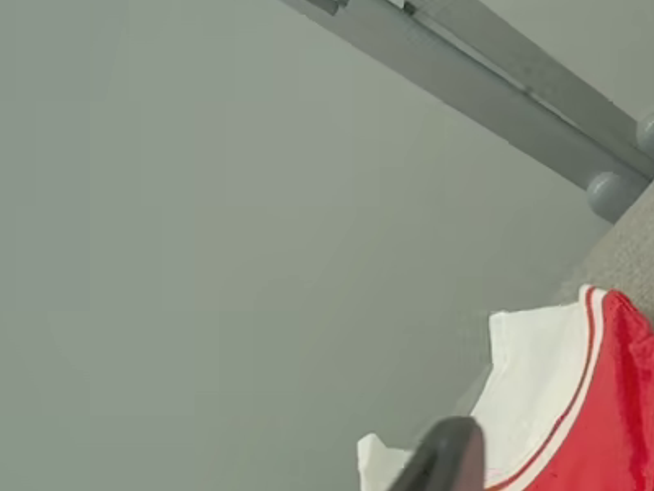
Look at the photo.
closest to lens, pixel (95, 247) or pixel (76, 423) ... pixel (95, 247)
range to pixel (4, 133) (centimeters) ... 66.7
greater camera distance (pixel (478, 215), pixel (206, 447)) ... pixel (206, 447)
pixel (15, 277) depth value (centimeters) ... 73.7
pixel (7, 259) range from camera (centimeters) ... 72.8
